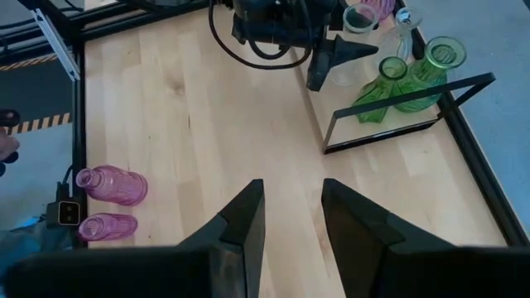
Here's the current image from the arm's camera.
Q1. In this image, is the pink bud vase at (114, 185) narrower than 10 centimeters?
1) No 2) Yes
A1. 2

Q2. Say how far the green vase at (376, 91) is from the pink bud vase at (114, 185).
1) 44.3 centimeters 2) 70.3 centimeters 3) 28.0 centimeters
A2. 1

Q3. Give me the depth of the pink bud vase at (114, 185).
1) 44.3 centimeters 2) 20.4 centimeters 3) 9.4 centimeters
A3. 1

